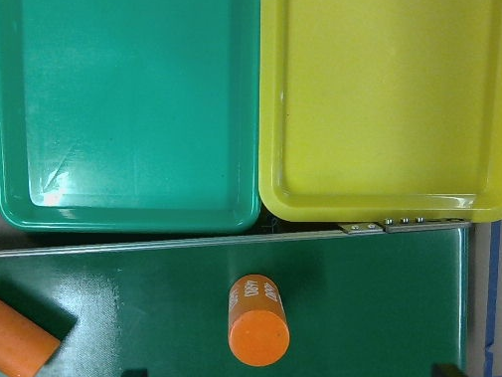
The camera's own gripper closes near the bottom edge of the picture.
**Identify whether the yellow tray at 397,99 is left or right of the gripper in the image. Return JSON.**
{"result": "right"}

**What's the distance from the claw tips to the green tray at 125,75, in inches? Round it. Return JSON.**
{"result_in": 15}

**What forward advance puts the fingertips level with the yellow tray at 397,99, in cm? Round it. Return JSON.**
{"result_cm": 32}

